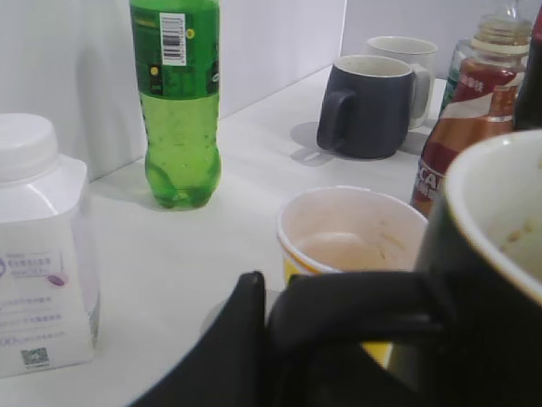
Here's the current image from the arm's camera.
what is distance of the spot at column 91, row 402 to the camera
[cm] 22.0 cm
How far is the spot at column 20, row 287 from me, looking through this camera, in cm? 20.4 cm
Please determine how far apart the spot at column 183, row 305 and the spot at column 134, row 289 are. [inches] 1.4 in
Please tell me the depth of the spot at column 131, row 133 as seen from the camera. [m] 0.419 m
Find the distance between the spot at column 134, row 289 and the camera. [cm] 28.6 cm
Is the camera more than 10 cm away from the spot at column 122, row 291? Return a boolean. true
